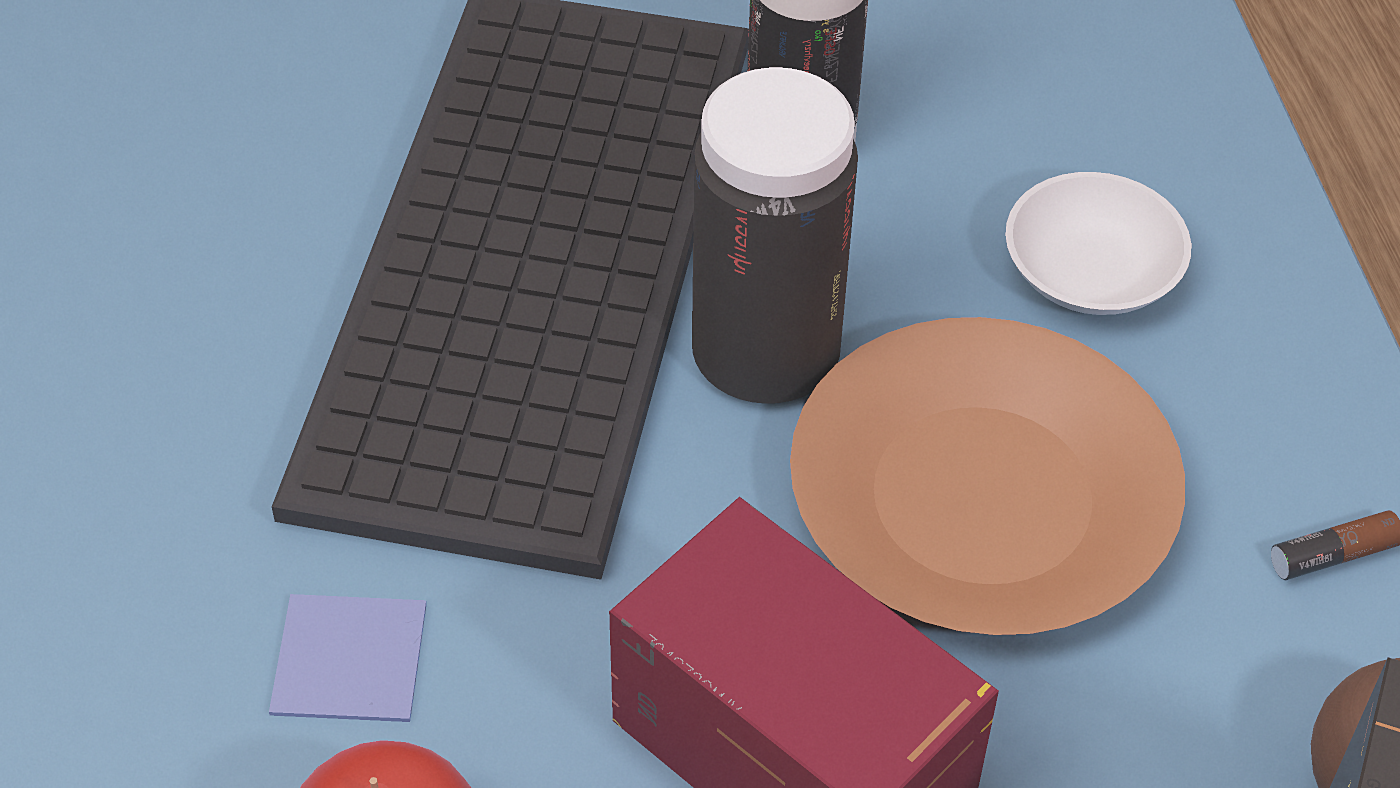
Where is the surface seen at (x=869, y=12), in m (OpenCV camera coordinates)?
(0.079, -0.178, 1.116)

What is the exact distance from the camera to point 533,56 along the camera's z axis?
107.1 centimetres

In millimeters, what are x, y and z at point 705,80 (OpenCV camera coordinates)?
(2, -139, 1062)

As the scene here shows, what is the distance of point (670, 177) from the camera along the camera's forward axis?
102.8cm

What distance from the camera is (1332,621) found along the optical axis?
0.91m

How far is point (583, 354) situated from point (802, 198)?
0.13 m

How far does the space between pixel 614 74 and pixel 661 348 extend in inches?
6.15

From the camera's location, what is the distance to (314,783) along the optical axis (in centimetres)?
80.0

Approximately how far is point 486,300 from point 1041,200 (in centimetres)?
24.0

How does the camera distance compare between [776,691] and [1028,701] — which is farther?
[1028,701]

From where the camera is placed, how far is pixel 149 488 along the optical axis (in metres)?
0.94

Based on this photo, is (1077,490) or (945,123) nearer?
(1077,490)

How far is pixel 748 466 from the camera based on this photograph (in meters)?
0.95

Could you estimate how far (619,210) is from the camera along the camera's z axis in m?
1.01

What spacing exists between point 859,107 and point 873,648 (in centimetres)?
34.2

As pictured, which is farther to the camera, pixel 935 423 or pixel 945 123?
pixel 945 123

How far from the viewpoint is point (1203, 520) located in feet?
3.08
